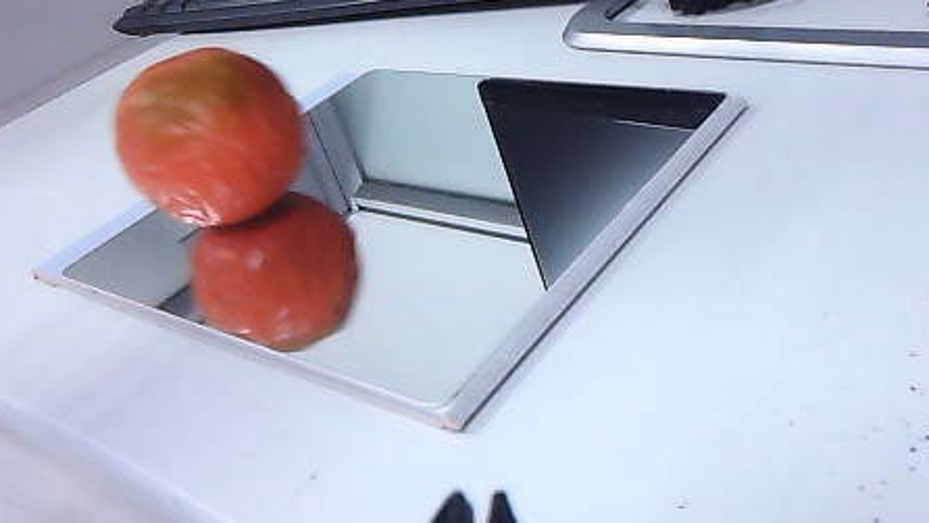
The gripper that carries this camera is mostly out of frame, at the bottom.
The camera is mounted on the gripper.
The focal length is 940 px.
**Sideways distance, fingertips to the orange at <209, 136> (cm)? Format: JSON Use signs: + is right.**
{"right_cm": -13.9}

